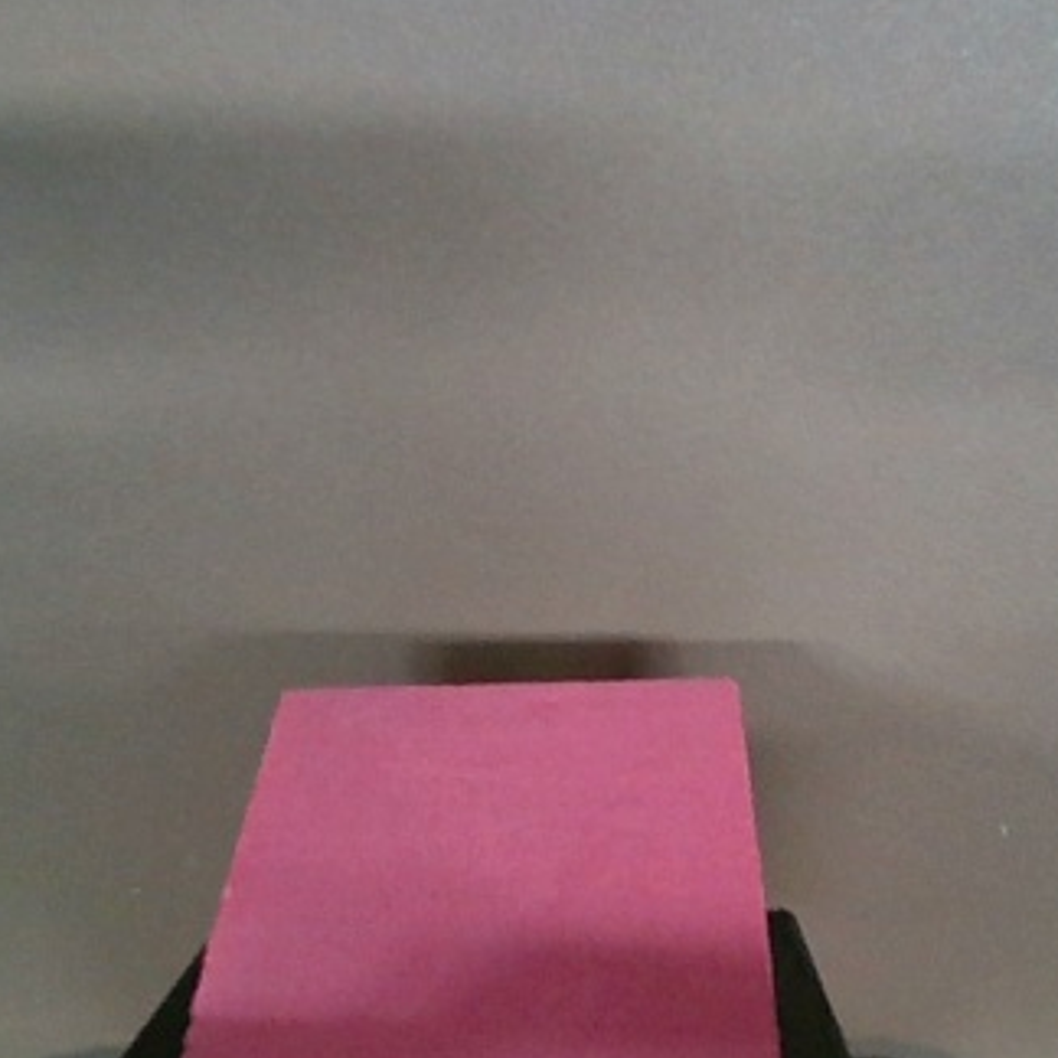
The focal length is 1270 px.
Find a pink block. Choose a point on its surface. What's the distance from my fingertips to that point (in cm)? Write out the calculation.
Where the fingertips would meet: at (509, 958), depth ≈ 16.4 cm
Pink block: at (488, 1049), depth ≈ 11.4 cm
Forward = object depth - fingertip depth = 11.4 - 16.4 = -5.0 cm
Right of the fingertips ≈ 0.1 cm
Down from the fingertips ≈ -1.0 cm
Straight-line distance = sqrt(forward^2 + right^2 + down^2) = sqrt((-5.0)^2 + 0.1^2 + (-1.0)^2) = 5.1 cm
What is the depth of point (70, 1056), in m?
0.23
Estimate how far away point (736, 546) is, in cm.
18.1
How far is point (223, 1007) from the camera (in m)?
0.12
